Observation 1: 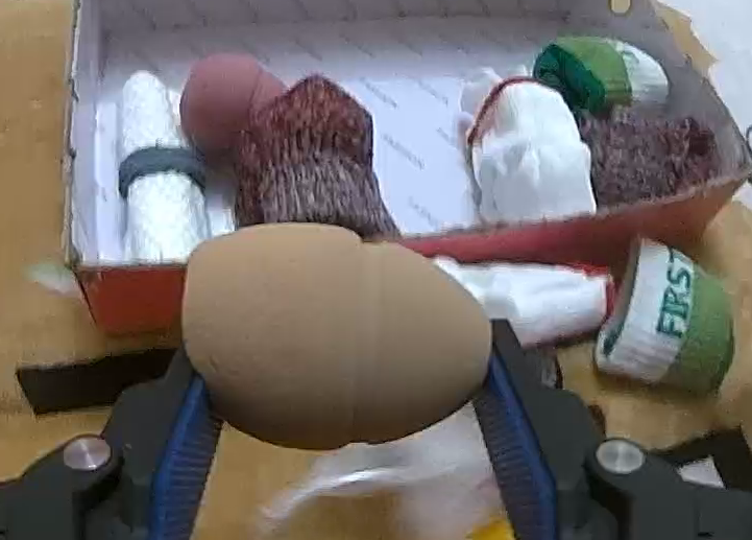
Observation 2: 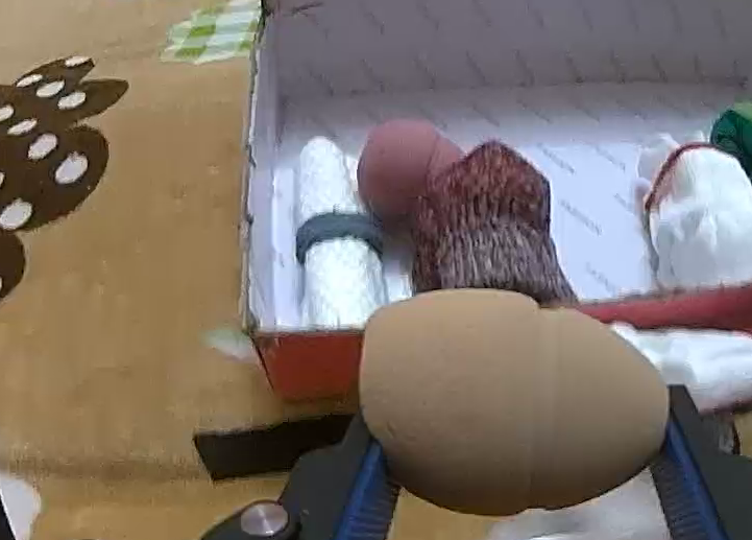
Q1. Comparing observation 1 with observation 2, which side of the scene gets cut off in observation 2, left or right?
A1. right

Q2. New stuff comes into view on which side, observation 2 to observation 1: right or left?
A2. right

